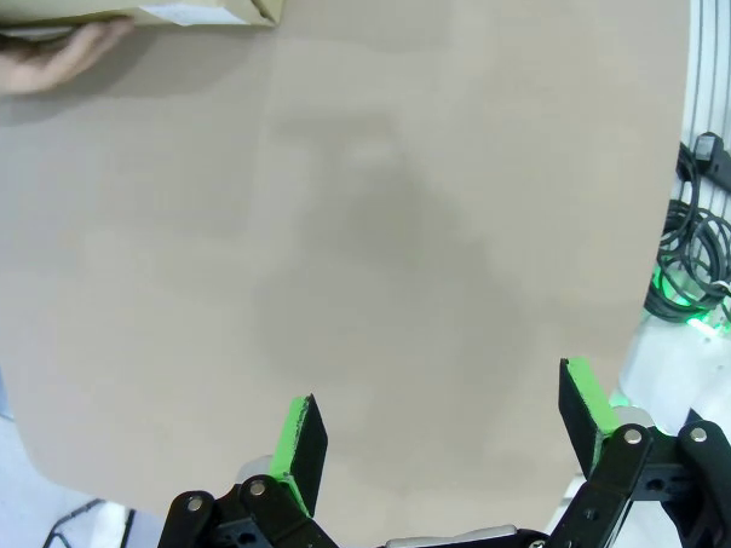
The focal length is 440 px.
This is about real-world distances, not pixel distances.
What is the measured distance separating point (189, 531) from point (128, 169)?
0.274 m

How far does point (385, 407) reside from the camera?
33.6 cm

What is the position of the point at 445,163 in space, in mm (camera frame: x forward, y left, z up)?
(281, -53, 74)

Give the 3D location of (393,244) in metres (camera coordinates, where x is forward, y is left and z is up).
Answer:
(0.298, -0.019, 0.020)

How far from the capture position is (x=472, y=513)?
37.3 centimetres

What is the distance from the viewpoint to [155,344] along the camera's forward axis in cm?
31.9

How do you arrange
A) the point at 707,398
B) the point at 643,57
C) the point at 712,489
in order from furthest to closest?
the point at 707,398
the point at 643,57
the point at 712,489

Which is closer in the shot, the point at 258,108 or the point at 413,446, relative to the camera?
the point at 258,108

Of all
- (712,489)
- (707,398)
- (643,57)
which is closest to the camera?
(712,489)

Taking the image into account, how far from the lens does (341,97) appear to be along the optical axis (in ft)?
0.881

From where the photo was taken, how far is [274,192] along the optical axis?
286 mm

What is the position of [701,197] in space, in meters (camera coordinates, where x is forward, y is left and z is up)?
(0.370, -0.361, 0.086)

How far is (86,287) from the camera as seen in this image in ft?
1.003

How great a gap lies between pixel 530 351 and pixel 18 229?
43.9 cm

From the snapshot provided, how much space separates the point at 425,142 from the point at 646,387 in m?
0.344

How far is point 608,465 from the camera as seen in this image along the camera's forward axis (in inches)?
2.98

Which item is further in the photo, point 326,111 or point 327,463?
point 327,463

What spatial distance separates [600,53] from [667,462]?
288 mm

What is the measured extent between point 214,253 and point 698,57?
52.2 cm

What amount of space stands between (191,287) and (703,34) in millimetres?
576

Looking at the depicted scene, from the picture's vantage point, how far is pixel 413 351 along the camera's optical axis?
1.054 ft

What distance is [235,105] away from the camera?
26.8 cm
